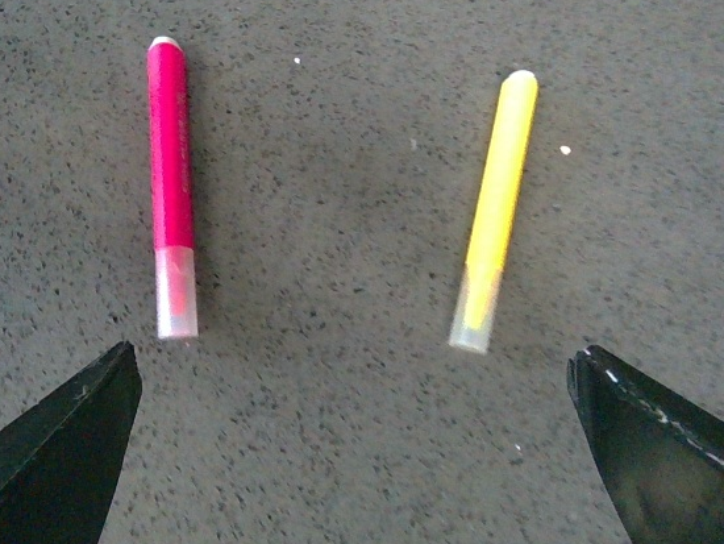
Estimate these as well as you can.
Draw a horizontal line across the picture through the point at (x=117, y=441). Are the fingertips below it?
No.
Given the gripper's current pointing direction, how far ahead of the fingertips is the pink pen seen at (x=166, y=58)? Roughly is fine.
16cm along the approach axis.
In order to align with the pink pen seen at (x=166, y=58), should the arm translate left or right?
Left, that's it.
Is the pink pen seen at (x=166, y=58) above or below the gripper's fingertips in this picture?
In the picture, the pink pen seen at (x=166, y=58) is above the gripper's fingertips.
